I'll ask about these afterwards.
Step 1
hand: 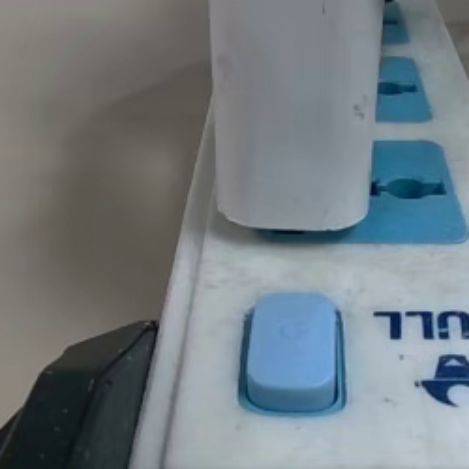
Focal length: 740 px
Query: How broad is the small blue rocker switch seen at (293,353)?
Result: 1.3 cm.
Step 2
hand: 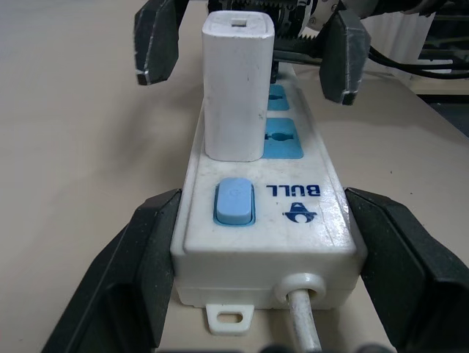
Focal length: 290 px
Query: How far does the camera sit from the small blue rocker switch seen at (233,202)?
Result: 9.0 cm.
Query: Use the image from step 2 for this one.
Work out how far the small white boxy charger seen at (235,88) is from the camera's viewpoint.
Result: 9.2 cm.
